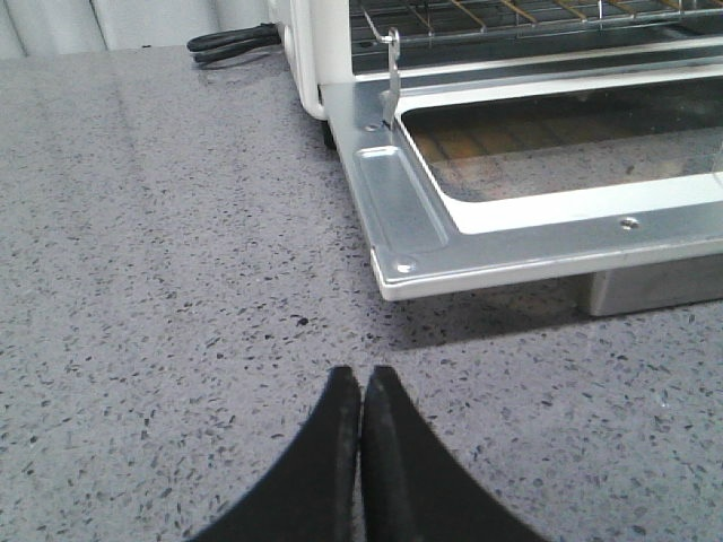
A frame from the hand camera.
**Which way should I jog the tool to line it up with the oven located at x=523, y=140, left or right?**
right

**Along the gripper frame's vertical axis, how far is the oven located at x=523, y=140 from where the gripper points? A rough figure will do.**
up by 2 centimetres

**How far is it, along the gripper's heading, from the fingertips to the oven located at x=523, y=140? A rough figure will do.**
20 centimetres

